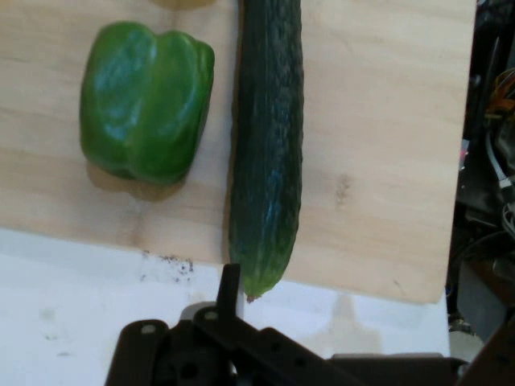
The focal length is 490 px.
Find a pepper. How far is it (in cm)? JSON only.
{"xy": [146, 100], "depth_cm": 24.0}
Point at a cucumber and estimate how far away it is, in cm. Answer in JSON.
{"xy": [267, 145], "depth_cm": 25.1}
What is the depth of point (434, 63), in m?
0.32
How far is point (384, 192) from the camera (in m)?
0.30
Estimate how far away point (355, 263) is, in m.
0.29
